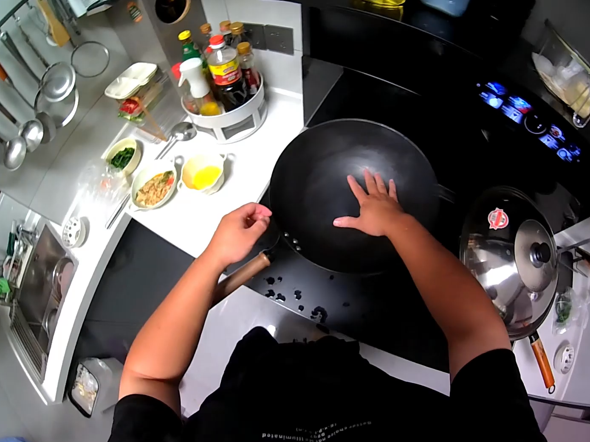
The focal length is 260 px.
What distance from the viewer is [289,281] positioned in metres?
0.635

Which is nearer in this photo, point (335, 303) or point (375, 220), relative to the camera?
point (375, 220)

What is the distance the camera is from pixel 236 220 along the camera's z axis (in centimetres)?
40.3

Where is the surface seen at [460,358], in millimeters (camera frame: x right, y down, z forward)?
(212, 176, 251)

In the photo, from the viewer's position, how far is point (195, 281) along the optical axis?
1.132 ft

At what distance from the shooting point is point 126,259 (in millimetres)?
1259

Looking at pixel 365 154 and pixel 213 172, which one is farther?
pixel 213 172

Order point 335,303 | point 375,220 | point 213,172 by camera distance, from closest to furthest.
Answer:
1. point 375,220
2. point 335,303
3. point 213,172

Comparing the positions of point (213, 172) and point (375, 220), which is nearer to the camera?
point (375, 220)

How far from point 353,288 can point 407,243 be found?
271 mm

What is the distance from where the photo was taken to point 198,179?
2.386ft

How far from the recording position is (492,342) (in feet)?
0.740

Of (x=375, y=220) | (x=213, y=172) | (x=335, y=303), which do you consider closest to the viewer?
(x=375, y=220)

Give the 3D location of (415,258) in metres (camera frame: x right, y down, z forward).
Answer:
(0.185, 0.057, 0.369)

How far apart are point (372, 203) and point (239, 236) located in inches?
9.67

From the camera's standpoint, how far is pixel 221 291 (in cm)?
43.5

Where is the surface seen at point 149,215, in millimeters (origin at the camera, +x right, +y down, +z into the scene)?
(-451, -19, 723)

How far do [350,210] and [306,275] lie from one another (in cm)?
19.4

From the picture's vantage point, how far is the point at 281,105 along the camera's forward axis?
2.692 ft

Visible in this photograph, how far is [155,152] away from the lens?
79.6 cm

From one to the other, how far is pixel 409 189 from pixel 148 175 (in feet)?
2.450

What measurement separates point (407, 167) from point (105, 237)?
0.909 meters

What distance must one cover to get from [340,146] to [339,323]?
1.451 ft
